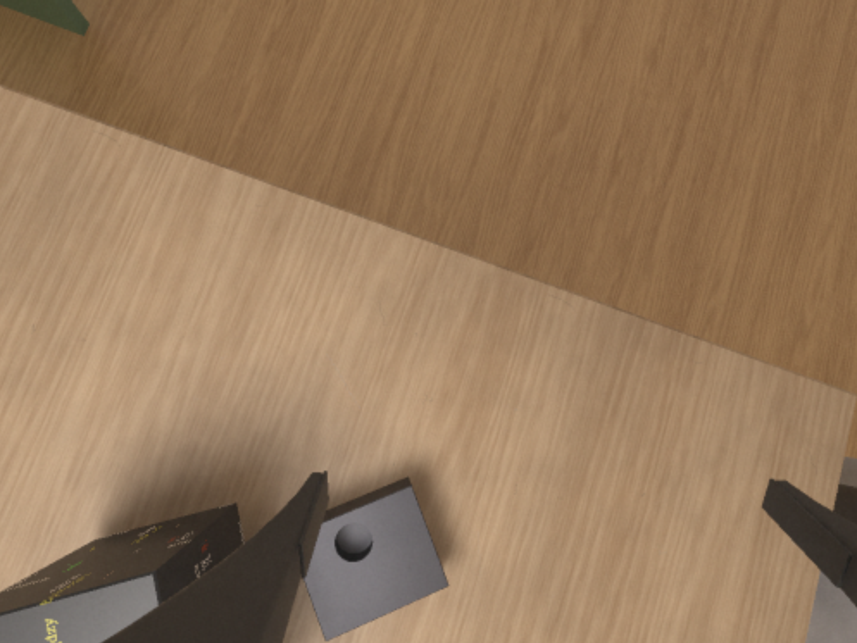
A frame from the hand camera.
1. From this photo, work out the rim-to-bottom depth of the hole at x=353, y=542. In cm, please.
1.2
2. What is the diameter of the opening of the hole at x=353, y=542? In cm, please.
1.8
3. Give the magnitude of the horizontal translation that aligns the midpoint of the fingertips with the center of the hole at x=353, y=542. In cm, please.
6.8
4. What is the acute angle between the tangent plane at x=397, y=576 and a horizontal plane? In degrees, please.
0
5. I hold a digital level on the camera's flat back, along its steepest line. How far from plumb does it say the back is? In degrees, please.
80
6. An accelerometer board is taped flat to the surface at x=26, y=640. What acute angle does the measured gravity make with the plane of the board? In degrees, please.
90
